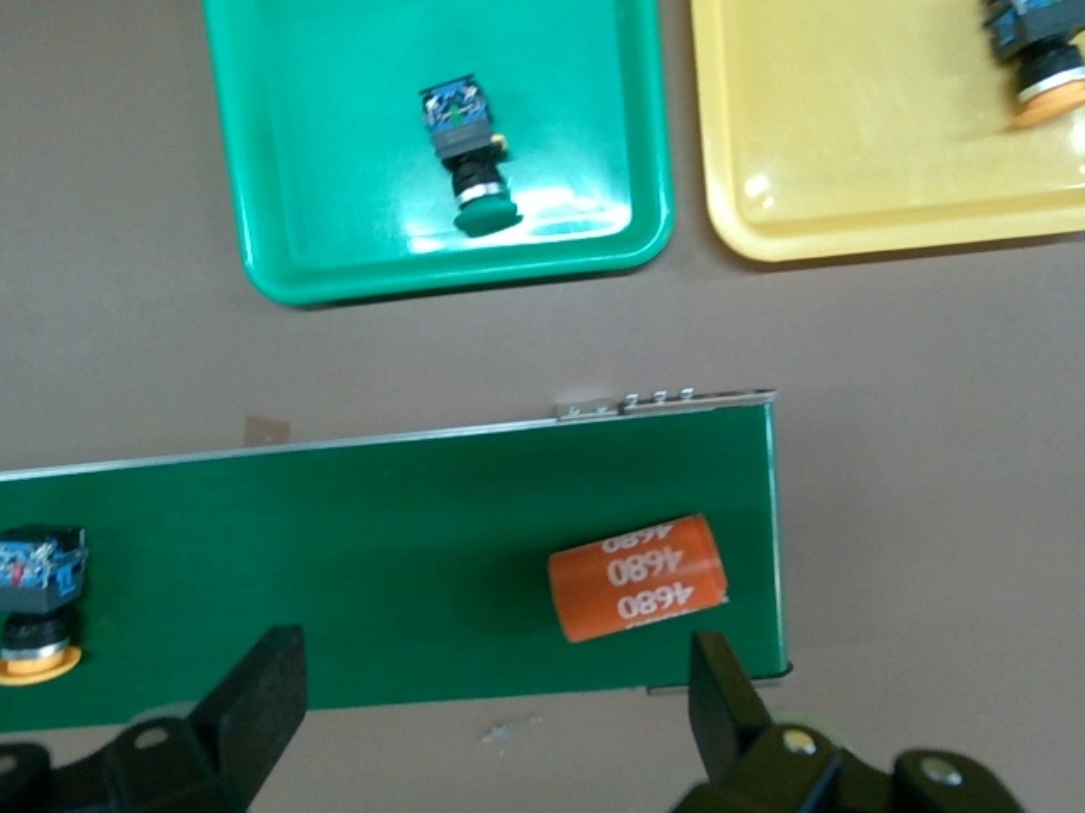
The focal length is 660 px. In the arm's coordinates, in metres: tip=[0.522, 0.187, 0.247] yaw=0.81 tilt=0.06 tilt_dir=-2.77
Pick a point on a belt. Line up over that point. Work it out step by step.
Belt: pixel (339, 561)
Where the gripper would land: (543, 491)
Offset right in the picture ≈ -0.111 m
Offset up in the picture ≈ -0.039 m
Picture right, in the arm's axes = (cos(yaw), sin(yaw)) = (cos(0.81), sin(0.81)) = (0.689, 0.724)
Picture up, in the arm's axes = (-sin(yaw), cos(yaw)) = (-0.724, 0.689)
Move = offset right × picture right + offset up × picture up = -0.111 × (0.689, 0.724) + (-0.039) × (-0.724, 0.689) = (-0.048, -0.107) m
Goal = tip + move = (0.522, 0.187) + (-0.048, -0.107) = (0.474, 0.080) m
Distance to move = √((-0.048)² + (-0.107)²) = 0.117 m
Lined up to begin with (within 0.02 m)? 0.117 ≥ 0.02, so no
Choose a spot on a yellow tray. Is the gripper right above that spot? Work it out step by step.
Yellow tray: pixel (846, 168)
Where the gripper would land: (543, 491)
Offset right in the picture ≈ 0.176 m
Offset up in the picture ≈ 0.179 m
Picture right, in the arm's axes = (cos(yaw), sin(yaw)) = (cos(0.81), sin(0.81)) = (0.689, 0.724)
Picture up, in the arm's axes = (-sin(yaw), cos(yaw)) = (-0.724, 0.689)
Move = offset right × picture right + offset up × picture up = 0.176 × (0.689, 0.724) + 0.179 × (-0.724, 0.689) = (-0.008, 0.251) m
Goal = tip + move = (0.522, 0.187) + (-0.008, 0.251) = (0.514, 0.438) m
Distance to move = √((-0.008)² + 0.251²) = 0.251 m
Lined up (within 0.02 m)? 0.251 ≥ 0.02, so no
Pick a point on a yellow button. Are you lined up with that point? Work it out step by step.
Yellow button: pixel (33, 602)
Where the gripper would land: (543, 491)
Offset right in the picture ≈ -0.264 m
Offset up in the picture ≈ -0.054 m
Picture right, in the arm's axes = (cos(yaw), sin(yaw)) = (cos(0.81), sin(0.81)) = (0.689, 0.724)
Picture up, in the arm's axes = (-sin(yaw), cos(yaw)) = (-0.724, 0.689)
Move = offset right × picture right + offset up × picture up = -0.264 × (0.689, 0.724) + (-0.054) × (-0.724, 0.689) = (-0.143, -0.228) m
Goal = tip + move = (0.522, 0.187) + (-0.143, -0.228) = (0.379, -0.041) m
Distance to move = √((-0.143)² + (-0.228)²) = 0.269 m
Lined up (within 0.02 m)? 0.269 ≥ 0.02, so no
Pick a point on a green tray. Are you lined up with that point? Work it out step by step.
Green tray: pixel (339, 254)
Where the gripper would land: (543, 491)
Offset right in the picture ≈ -0.128 m
Offset up in the picture ≈ 0.134 m
Picture right, in the arm's axes = (cos(yaw), sin(yaw)) = (cos(0.81), sin(0.81)) = (0.689, 0.724)
Picture up, in the arm's axes = (-sin(yaw), cos(yaw)) = (-0.724, 0.689)
Move = offset right × picture right + offset up × picture up = -0.128 × (0.689, 0.724) + 0.134 × (-0.724, 0.689) = (-0.185, 0.000) m
Goal = tip + move = (0.522, 0.187) + (-0.185, 0.000) = (0.337, 0.187) m
Distance to move = √((-0.185)² + 0.000²) = 0.185 m
Lined up (within 0.02 m)? 0.185 ≥ 0.02, so no
